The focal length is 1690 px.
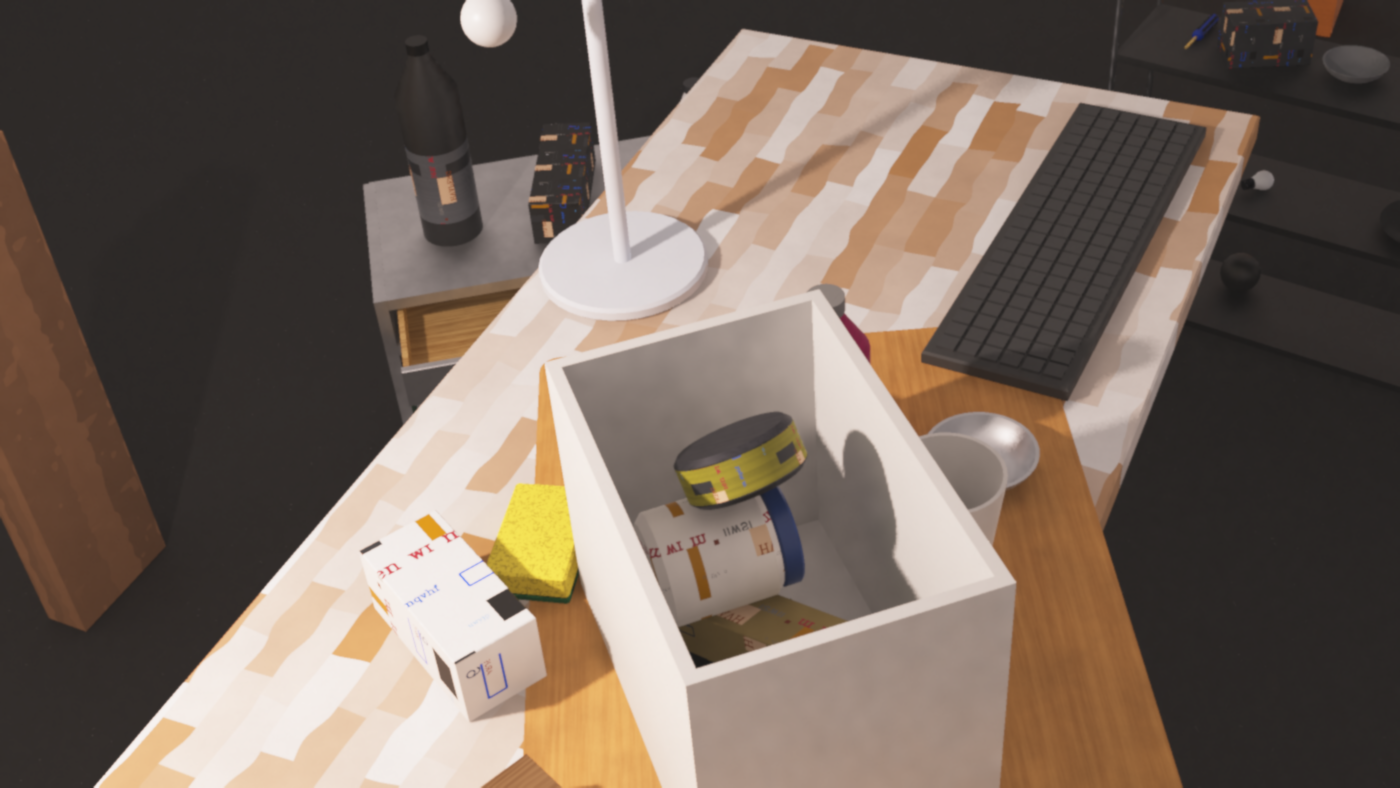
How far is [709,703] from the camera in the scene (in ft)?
3.094

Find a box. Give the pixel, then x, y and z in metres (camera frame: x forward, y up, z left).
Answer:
(454,614), at (1.188, -0.155, 0.172)

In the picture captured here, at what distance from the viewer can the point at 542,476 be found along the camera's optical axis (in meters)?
1.382

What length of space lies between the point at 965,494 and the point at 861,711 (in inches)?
11.42

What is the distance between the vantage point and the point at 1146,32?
2685mm

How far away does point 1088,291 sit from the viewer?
4.885 ft

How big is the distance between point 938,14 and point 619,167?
7.851ft

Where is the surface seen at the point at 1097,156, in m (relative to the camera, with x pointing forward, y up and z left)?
(1.646, 0.231, -0.387)

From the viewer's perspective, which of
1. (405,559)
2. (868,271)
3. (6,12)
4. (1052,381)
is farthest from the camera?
(6,12)

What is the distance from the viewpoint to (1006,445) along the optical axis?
4.469 feet

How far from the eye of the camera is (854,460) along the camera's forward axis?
1.182 m

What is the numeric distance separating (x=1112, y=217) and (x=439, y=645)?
76.9cm

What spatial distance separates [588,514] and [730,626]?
122 millimetres

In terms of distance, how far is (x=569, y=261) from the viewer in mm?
1580

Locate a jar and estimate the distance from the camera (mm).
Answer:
(721,554), 1114 mm

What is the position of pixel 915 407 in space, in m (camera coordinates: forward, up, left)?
(1.415, -0.011, -0.180)

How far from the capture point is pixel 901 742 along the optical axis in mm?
1027

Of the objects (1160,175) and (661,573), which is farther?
(1160,175)

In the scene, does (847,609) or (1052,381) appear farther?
(1052,381)
